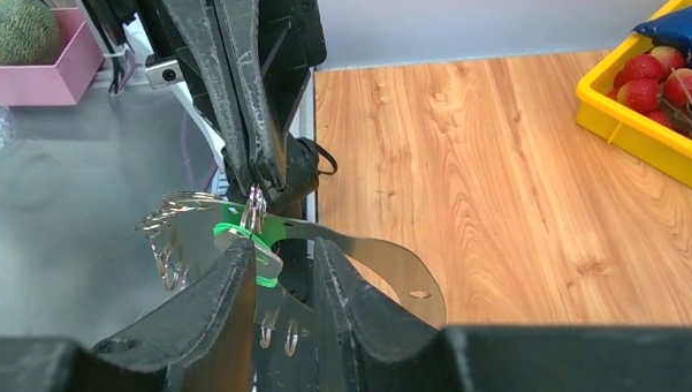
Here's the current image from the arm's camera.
[request] Quick one: the spot at column 164, row 330 nearer the lens than the spot at column 374, row 196? (yes/no)
[reply] yes
[request] distance from camera to the spot at column 283, row 374? Roughly is fine.
[reply] In camera coordinates, the spot at column 283, row 374 has a depth of 19 inches.
[request] What distance is there between the spot at column 548, row 210 and the spot at column 164, row 330? Roughly is fine.
[reply] A string stretched from the spot at column 548, row 210 to the spot at column 164, row 330 would measure 22 inches.
[request] How far are the spot at column 648, row 197 and the spot at column 374, row 196 from each other? Roughly is fine.
[reply] A string stretched from the spot at column 648, row 197 to the spot at column 374, row 196 would measure 12 inches.
